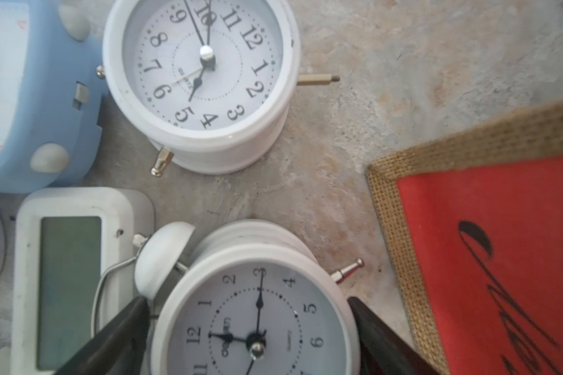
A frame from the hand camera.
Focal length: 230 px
| the alarm clock @ (4, 38) L/R | left |
| TCP to the alarm clock @ (4, 38) along tool axis | 6 centimetres |
| gripper-frame up/down to the alarm clock @ (4, 38) | 10 centimetres up |
